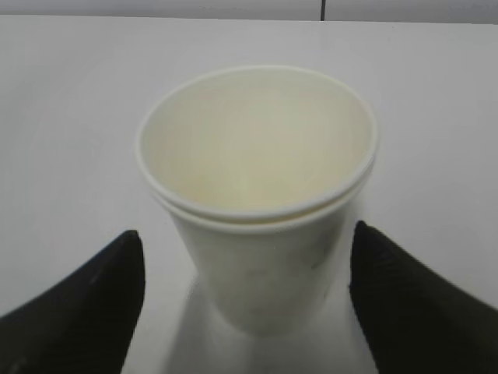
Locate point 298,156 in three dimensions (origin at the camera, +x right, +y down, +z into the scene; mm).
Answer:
(19, -6, 149)

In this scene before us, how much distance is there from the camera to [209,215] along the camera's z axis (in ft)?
0.319

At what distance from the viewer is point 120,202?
22.0cm

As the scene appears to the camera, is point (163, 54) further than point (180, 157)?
Yes

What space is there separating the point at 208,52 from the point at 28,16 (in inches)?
9.85

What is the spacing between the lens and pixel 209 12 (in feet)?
1.357

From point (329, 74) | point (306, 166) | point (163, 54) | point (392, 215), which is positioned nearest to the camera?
point (306, 166)

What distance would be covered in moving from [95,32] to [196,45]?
0.385ft

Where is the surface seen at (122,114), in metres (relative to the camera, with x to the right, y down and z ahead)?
(-0.095, -0.043, 0.285)

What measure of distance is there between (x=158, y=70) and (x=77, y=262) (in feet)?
0.626

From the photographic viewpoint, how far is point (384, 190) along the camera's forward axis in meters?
0.212

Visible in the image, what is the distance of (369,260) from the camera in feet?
0.341

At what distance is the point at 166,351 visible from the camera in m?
0.158

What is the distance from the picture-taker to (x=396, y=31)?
348 millimetres

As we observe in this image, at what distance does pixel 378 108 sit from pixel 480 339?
22.3cm

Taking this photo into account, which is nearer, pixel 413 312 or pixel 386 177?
pixel 413 312

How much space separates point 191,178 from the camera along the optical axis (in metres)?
0.137
